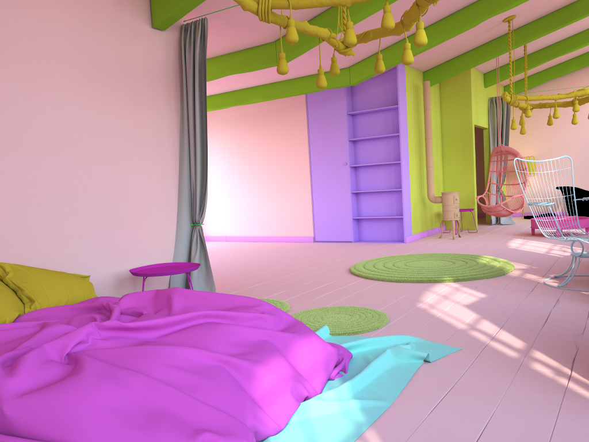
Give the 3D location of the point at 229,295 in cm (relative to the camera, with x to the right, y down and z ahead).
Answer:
(-39, 41, 303)

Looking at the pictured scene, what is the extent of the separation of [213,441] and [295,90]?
7.61 m

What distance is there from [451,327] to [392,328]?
42cm

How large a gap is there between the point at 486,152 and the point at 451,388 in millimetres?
9637

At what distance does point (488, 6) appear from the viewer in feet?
22.7

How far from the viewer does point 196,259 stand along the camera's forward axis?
505 cm

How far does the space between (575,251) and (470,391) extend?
17.0 ft

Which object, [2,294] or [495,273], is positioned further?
[495,273]

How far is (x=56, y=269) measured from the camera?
4031 millimetres

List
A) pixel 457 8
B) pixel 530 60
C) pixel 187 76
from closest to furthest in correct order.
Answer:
pixel 187 76
pixel 457 8
pixel 530 60

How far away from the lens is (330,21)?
237 inches

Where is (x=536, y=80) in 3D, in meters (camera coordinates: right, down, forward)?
(5.76, -3.48, 12.12)

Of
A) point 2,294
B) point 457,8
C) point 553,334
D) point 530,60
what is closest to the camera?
point 2,294

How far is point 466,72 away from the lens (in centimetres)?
1004

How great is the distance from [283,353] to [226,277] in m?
3.85

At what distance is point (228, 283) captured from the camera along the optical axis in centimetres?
596

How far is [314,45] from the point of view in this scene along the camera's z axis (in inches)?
247

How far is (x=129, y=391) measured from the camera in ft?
6.36

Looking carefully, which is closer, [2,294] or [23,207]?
[2,294]

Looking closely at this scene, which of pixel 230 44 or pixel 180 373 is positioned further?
pixel 230 44

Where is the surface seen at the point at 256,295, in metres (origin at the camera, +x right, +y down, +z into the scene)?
(-0.38, 0.70, 5.18)

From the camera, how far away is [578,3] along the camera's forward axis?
318 inches

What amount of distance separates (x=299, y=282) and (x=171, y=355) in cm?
357
